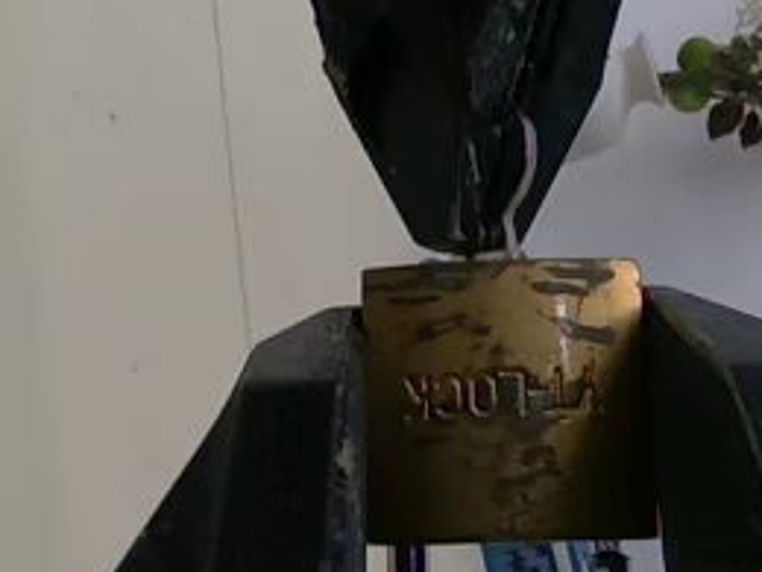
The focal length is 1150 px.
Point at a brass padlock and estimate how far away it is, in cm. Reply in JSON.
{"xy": [502, 362], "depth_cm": 9.5}
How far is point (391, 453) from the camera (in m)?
0.096
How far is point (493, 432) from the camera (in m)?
0.094
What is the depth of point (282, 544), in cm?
6.7
